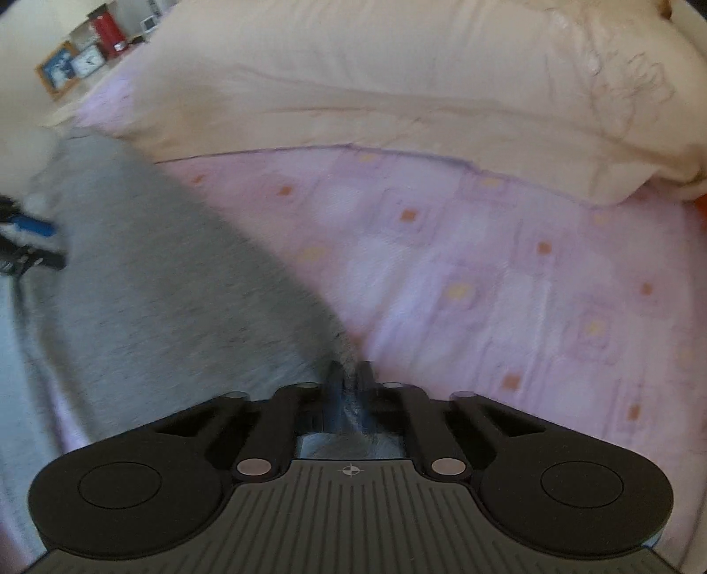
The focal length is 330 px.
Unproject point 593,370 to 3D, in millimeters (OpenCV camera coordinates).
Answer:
(104, 32, 110)

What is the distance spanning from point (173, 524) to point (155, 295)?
13.2 centimetres

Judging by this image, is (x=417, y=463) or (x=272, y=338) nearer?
(x=417, y=463)

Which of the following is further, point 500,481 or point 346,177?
point 346,177

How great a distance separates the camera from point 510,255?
0.447 ft

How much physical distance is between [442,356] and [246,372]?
3.05 inches

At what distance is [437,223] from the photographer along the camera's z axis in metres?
0.148

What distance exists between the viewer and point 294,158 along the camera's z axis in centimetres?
17.7

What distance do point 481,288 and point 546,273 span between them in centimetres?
3.4

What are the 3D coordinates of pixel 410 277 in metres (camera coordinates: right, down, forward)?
(0.026, -0.007, 0.139)

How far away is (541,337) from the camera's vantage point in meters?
0.120

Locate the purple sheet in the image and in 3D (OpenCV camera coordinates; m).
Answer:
(486, 274), at (0.059, -0.009, 0.135)

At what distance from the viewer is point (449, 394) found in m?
0.118

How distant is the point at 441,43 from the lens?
12.0cm

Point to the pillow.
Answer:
[376, 80]

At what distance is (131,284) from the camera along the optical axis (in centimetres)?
14.9

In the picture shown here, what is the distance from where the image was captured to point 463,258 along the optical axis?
0.139 metres

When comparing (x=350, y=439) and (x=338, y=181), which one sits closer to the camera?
(x=350, y=439)

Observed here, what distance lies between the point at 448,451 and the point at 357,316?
0.080 meters
